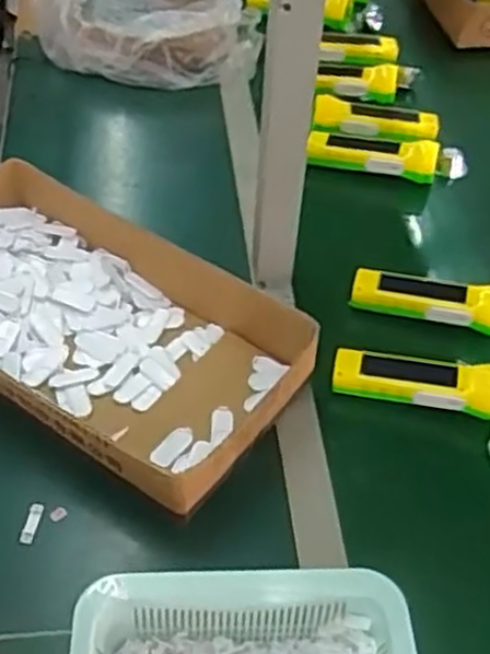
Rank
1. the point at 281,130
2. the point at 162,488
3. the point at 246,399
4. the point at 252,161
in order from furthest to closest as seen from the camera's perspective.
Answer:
the point at 252,161 → the point at 281,130 → the point at 246,399 → the point at 162,488

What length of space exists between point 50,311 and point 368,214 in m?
0.449

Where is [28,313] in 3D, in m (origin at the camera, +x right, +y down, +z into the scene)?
(-0.229, -0.014, 0.846)

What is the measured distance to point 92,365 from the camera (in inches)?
32.13

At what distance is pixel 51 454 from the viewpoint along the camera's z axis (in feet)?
2.529

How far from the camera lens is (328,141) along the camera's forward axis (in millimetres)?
1102

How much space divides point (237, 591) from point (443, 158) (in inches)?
28.29

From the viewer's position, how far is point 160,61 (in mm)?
1195

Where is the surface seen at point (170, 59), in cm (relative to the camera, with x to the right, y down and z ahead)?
(-11.0, -38.8, 119.2)

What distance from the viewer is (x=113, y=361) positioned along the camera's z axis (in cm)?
81.9

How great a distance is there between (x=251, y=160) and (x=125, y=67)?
0.241 meters

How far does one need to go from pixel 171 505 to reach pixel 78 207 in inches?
15.27

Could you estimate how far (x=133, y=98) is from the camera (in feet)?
4.055

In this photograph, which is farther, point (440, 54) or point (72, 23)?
point (440, 54)

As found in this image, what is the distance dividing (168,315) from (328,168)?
0.367 m

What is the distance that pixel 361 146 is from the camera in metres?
1.087

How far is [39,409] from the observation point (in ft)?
2.336

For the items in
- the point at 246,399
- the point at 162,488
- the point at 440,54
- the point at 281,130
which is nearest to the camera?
the point at 162,488

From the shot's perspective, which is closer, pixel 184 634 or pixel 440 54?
pixel 184 634

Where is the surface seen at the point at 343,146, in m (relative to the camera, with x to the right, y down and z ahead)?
(0.131, -0.240, 1.090)

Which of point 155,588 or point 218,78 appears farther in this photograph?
point 218,78

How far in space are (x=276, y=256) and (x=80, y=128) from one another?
1.567 ft

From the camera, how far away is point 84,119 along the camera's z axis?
1237 millimetres
